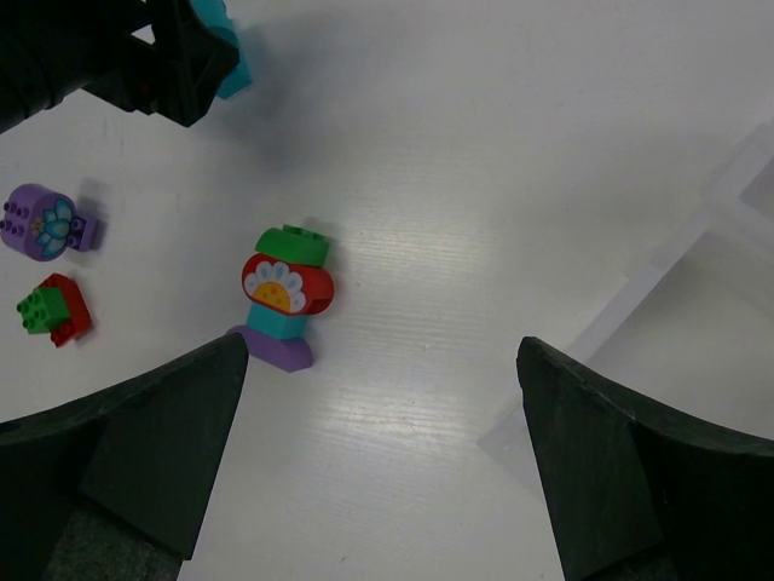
distance from fingertips to the small purple brick seen at (292, 356)? I need it in millimeters. 207 millimeters.
Is the green brick seen at (44, 311) sitting left or right of the fingertips? Left.
How much more forward travel do the fingers need to be level with the green brick seen at (44, 311)? I need it in millimeters. 164 millimeters.
